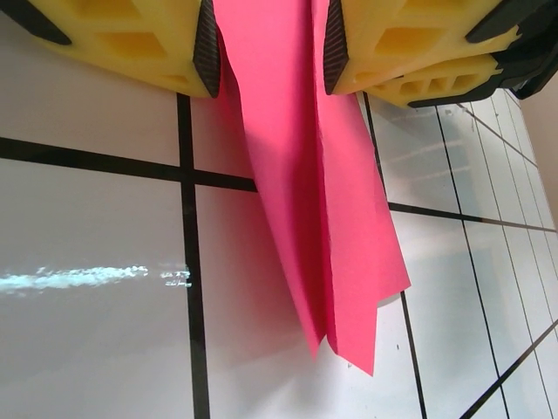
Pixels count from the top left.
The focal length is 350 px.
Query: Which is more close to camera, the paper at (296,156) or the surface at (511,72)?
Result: Pretty sure it's the paper at (296,156).
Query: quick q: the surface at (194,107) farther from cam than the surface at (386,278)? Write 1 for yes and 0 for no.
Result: 0
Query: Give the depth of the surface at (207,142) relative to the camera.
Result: Somewhere near 9.3 centimeters.
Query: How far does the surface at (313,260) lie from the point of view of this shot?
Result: That's 9.8 centimeters.
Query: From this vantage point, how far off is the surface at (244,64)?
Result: 10.5 centimeters or so.
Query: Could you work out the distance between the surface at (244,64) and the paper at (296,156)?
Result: Just about 3.2 centimeters.
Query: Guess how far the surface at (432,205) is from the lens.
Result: Estimated at 19.4 centimeters.
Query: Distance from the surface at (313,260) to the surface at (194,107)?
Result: Around 5.3 centimeters, point to point.
